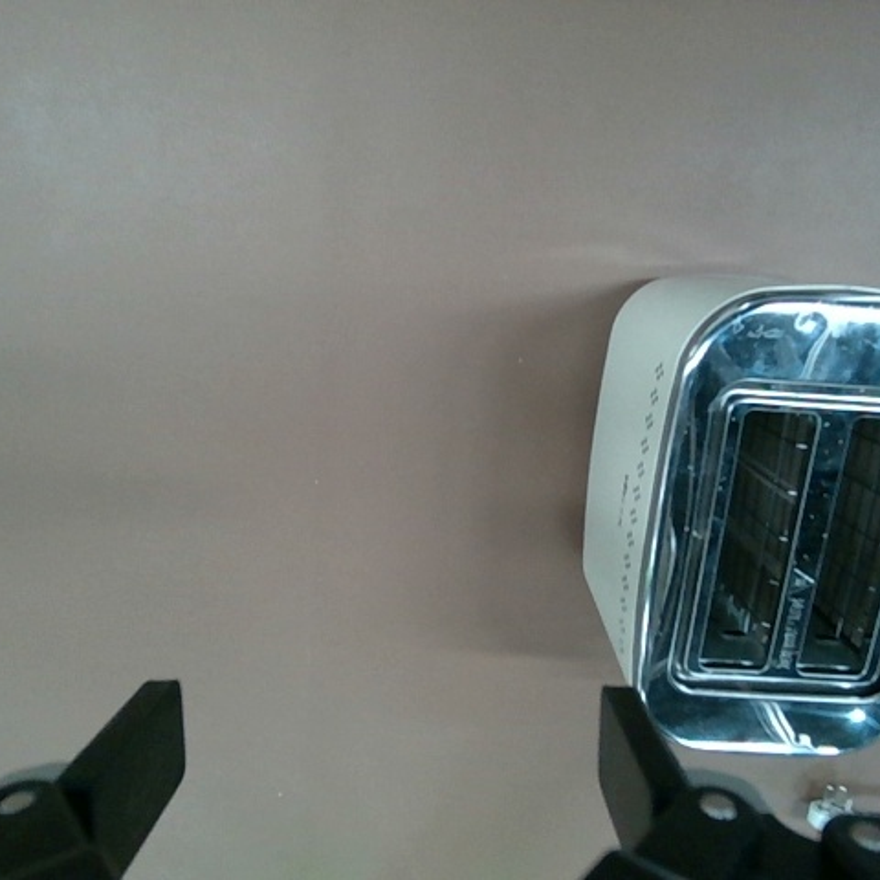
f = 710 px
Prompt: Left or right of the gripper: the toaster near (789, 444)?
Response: Right

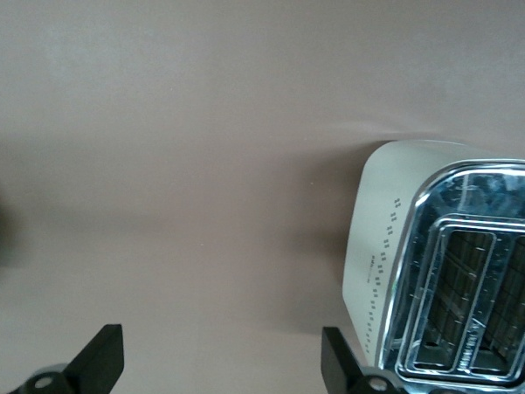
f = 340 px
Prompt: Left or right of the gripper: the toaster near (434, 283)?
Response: Right

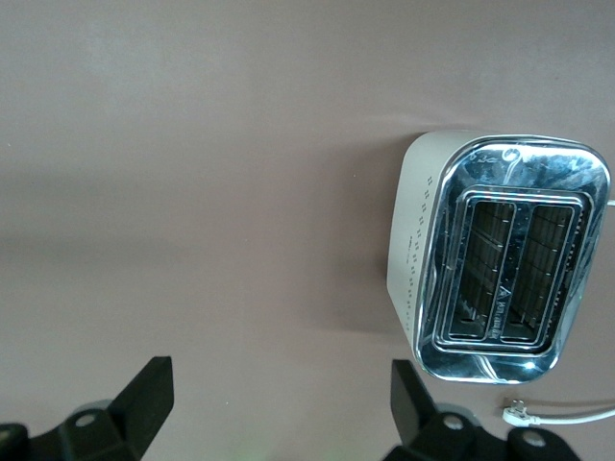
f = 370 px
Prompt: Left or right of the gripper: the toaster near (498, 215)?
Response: Right

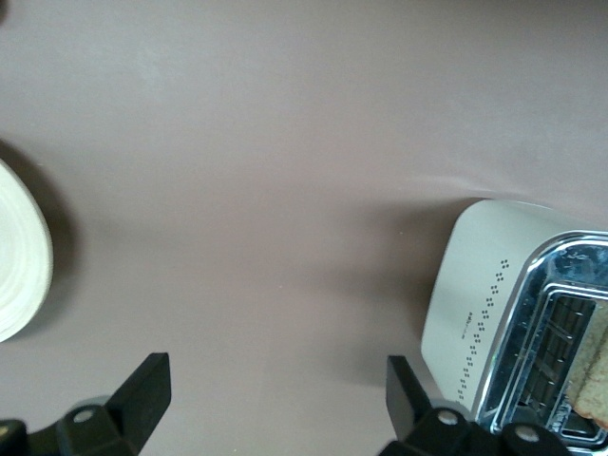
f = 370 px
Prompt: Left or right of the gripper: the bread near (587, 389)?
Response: Right

